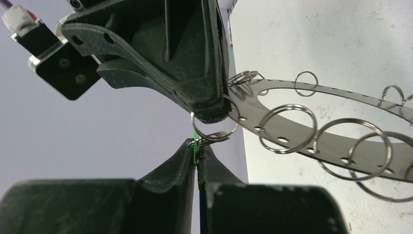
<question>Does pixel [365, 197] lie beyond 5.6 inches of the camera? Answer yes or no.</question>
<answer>yes</answer>
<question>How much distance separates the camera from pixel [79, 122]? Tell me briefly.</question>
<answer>From the lens, pixel [79, 122] is about 24.5 inches away.</answer>
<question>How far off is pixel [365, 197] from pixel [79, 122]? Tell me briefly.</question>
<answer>Measured in 3D, the distance from pixel [79, 122] to pixel [365, 197] is 27.4 inches.</answer>
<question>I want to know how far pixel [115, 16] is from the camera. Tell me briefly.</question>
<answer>The estimated depth of pixel [115, 16] from the camera is 4.9 inches.</answer>
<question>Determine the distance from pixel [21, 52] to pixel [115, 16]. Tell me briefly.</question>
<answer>The actual distance between pixel [21, 52] and pixel [115, 16] is close to 28.4 inches.</answer>
